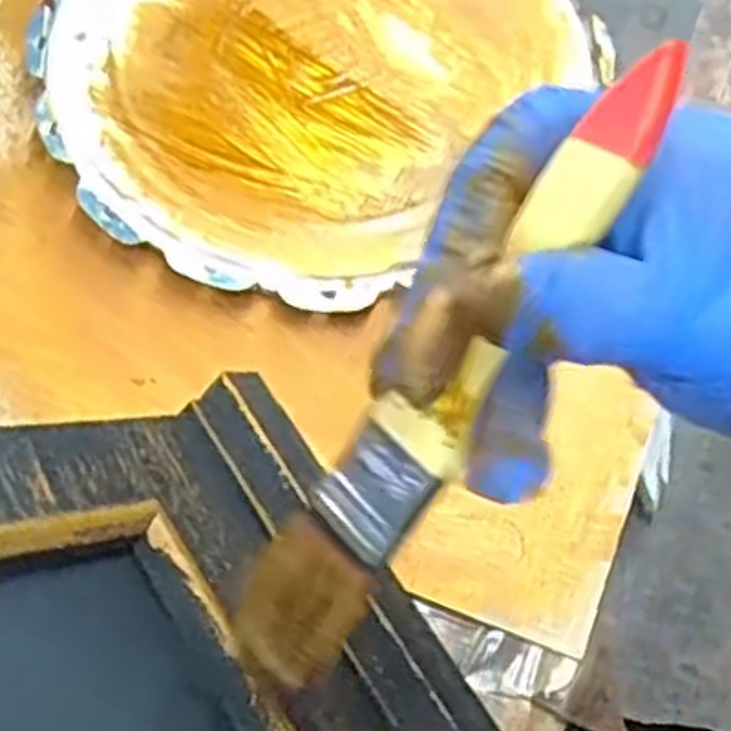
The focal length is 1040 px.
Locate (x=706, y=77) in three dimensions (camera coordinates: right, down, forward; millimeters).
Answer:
(190, -160, 595)

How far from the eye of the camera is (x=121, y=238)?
0.510 metres

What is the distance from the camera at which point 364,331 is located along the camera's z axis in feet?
1.661

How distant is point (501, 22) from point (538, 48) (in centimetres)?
2.6

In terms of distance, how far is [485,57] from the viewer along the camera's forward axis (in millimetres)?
581

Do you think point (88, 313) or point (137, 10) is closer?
point (88, 313)

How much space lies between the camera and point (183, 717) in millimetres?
244

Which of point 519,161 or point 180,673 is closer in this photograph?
point 519,161

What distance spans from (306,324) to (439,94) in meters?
0.154

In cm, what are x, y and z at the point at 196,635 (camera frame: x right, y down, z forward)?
(-4.3, 6.9, 26.0)

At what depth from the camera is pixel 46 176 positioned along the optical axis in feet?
1.764

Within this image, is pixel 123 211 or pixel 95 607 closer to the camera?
pixel 95 607

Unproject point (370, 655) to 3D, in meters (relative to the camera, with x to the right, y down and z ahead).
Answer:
(0.001, 0.084, 0.297)

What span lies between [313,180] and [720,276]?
358mm

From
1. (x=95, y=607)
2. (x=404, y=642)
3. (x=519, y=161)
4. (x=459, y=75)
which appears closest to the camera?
(x=519, y=161)

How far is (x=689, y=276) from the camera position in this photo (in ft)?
0.662

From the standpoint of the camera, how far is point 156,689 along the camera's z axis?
0.244 meters

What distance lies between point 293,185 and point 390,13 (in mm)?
129

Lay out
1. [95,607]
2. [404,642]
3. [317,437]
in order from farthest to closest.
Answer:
1. [317,437]
2. [404,642]
3. [95,607]

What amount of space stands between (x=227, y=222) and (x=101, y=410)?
114mm

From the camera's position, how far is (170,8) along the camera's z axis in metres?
0.579

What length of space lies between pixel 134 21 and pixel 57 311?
17.7 centimetres

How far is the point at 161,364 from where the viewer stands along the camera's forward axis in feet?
1.644
